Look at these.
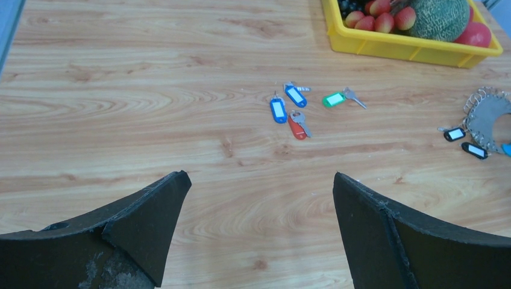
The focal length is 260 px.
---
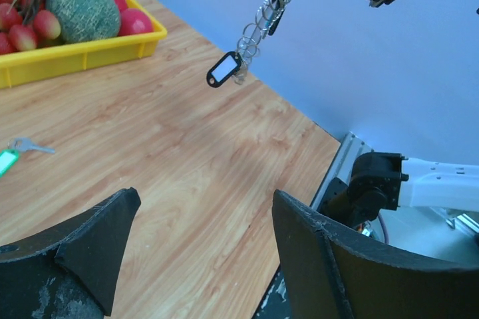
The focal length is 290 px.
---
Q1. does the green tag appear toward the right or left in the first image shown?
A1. right

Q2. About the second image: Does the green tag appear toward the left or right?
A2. left

